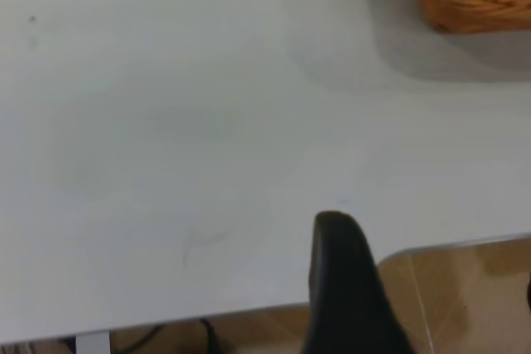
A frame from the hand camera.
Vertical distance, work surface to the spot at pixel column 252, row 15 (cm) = 0.0
